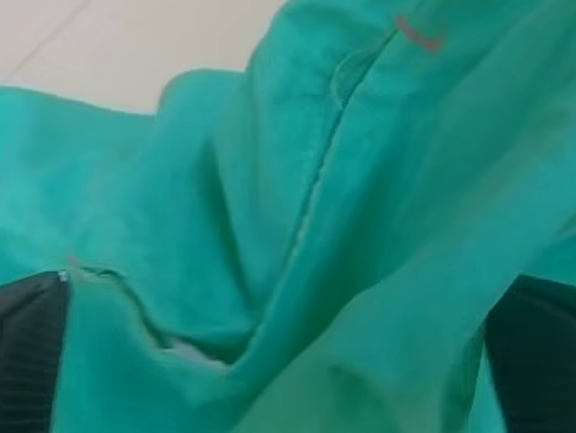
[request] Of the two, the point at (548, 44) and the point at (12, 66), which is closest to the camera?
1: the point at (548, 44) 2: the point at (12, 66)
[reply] 1
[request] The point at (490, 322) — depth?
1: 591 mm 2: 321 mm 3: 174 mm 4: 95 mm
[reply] 4
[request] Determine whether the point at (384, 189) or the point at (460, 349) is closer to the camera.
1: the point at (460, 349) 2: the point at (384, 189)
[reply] 1
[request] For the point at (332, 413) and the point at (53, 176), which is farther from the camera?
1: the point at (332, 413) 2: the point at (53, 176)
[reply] 2
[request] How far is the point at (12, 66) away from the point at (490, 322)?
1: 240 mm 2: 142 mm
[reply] 1
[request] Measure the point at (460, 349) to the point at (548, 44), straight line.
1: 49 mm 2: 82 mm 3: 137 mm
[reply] 1
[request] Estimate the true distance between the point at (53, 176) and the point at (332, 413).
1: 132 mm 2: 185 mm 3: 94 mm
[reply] 1
